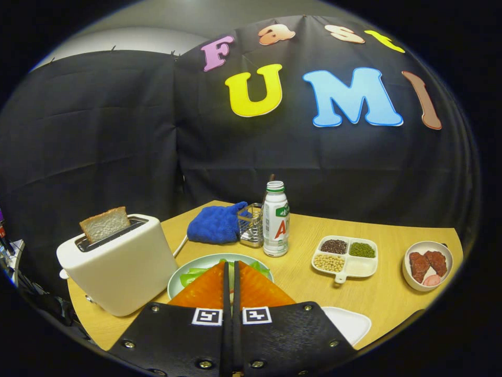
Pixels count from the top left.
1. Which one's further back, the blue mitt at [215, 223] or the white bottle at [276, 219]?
blue mitt
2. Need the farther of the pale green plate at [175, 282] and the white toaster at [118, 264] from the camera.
pale green plate
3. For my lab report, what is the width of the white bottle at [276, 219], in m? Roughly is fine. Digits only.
0.06
